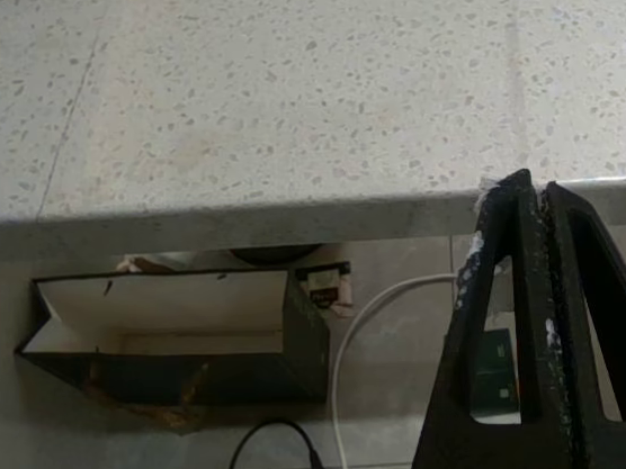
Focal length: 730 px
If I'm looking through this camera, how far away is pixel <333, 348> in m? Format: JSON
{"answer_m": 1.142}
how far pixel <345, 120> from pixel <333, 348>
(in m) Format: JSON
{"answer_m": 0.876}
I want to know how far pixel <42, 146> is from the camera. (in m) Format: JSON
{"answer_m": 0.317}
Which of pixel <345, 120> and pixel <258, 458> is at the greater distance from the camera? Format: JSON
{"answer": "pixel <258, 458>"}
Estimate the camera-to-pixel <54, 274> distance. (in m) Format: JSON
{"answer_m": 1.014}
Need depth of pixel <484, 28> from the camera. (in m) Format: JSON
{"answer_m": 0.300}
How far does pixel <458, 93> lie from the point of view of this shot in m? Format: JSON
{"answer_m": 0.289}
